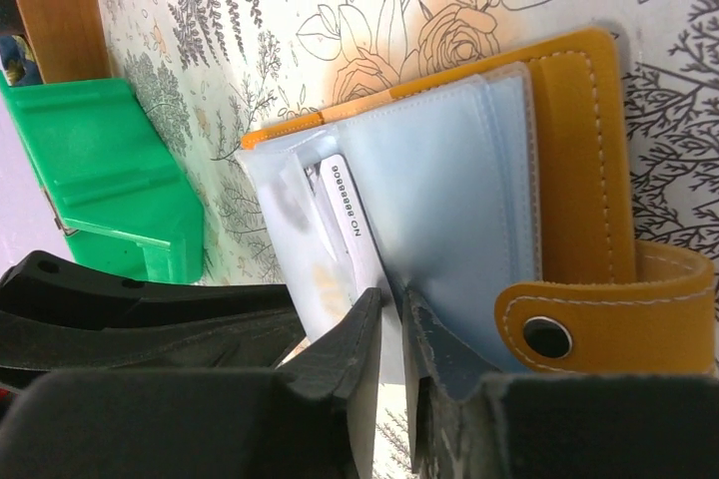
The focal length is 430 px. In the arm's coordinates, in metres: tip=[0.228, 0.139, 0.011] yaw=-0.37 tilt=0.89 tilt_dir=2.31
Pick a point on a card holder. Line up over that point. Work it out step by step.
Card holder: pixel (621, 299)
Where the gripper would land: (409, 288)
Offset right in the picture ≈ 0.073 m
Offset up in the picture ≈ 0.046 m (measured parallel to the ground, though from here the point appears below the landing spot)
Picture right, in the arm's axes = (cos(yaw), sin(yaw)) = (cos(-0.37), sin(-0.37)) = (0.932, -0.362)
Picture up, in the arm's axes = (-sin(yaw), cos(yaw)) = (0.362, 0.932)
Move = offset right × picture right + offset up × picture up = 0.073 × (0.932, -0.362) + 0.046 × (0.362, 0.932) = (0.085, 0.016) m
New position = tip + move = (0.228, 0.139) + (0.085, 0.016) = (0.313, 0.155) m
Length of the move = √(0.085² + 0.016²) = 0.086 m
Lined up before the move (within 0.02 m)? 0.086 ≥ 0.02, so no
